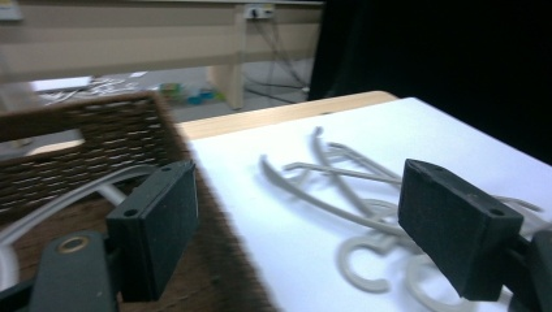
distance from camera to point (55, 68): 1324 mm.
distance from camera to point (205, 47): 1599 mm.
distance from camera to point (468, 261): 71 mm.
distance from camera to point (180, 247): 85 mm.
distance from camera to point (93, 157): 327 mm.
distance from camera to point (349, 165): 454 mm.
